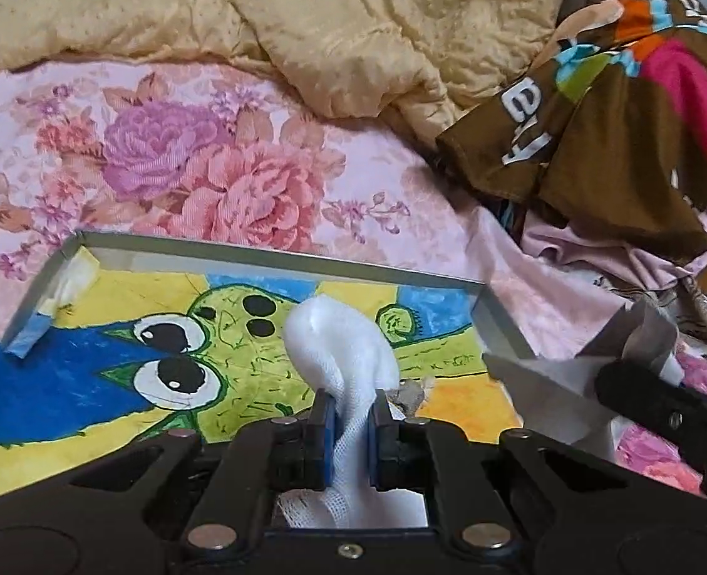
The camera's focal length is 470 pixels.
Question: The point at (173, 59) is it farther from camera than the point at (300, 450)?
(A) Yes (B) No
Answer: A

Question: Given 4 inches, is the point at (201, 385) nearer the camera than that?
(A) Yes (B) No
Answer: B

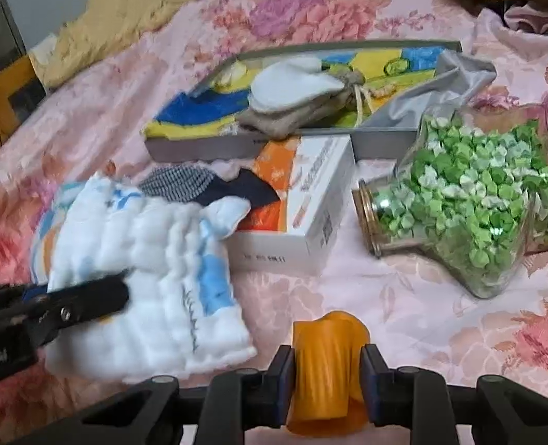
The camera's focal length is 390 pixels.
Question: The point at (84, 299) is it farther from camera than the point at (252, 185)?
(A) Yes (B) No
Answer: B

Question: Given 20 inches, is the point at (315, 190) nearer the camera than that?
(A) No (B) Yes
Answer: B

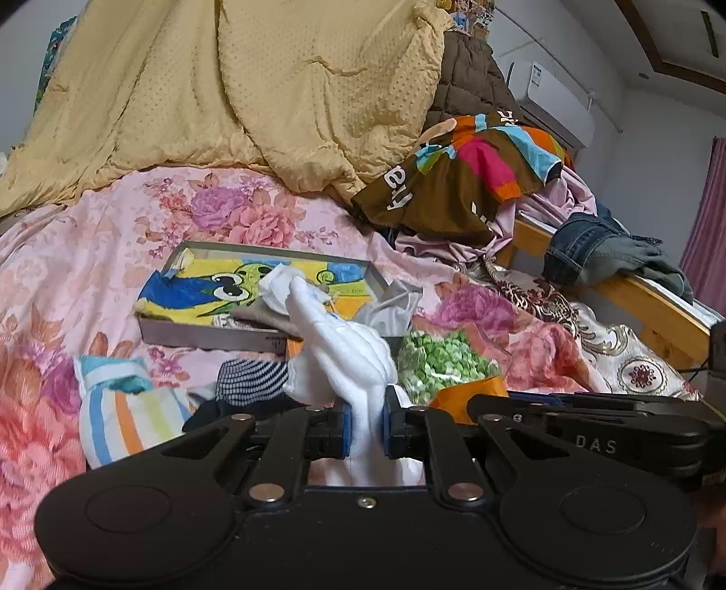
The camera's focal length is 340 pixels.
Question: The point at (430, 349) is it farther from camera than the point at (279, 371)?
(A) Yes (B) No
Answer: A

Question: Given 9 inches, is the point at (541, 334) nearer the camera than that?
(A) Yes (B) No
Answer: B

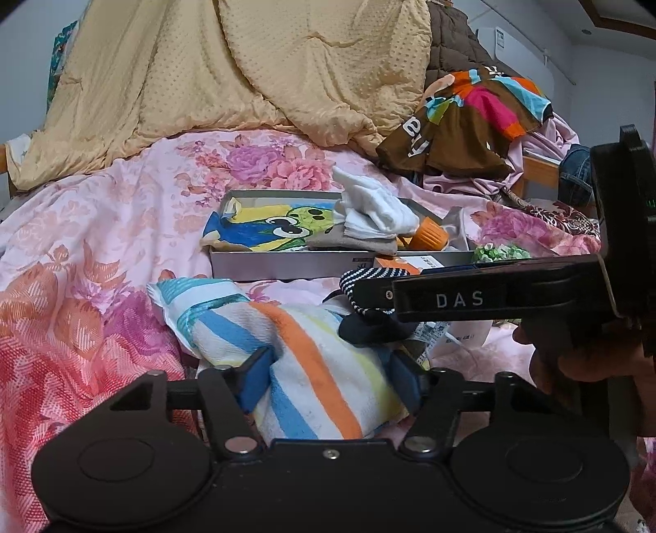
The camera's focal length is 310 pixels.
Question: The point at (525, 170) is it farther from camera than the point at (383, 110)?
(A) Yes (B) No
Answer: B

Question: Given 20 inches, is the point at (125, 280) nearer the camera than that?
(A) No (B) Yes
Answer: B

